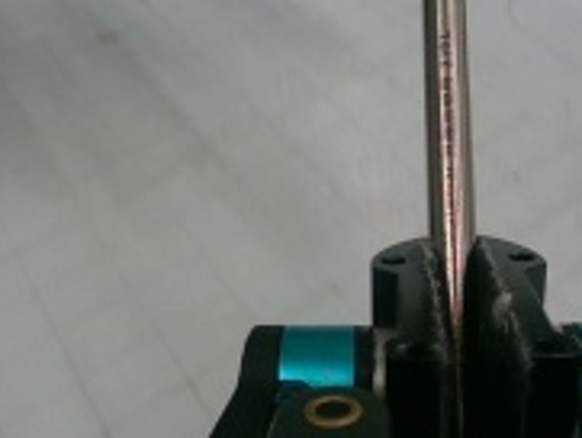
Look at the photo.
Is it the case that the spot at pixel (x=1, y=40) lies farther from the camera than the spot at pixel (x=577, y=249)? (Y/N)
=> Y
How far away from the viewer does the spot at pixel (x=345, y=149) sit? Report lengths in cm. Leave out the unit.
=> 24.4
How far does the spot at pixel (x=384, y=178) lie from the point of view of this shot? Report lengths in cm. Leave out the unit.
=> 23.1
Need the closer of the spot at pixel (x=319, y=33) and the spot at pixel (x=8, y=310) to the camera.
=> spot at pixel (x=8, y=310)
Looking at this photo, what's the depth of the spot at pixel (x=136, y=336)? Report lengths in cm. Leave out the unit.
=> 20.6
